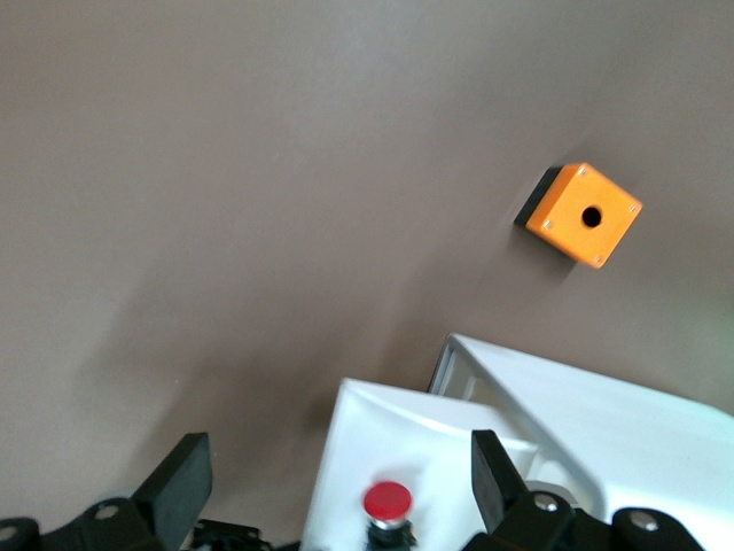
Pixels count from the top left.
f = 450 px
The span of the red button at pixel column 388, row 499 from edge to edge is 3 cm.
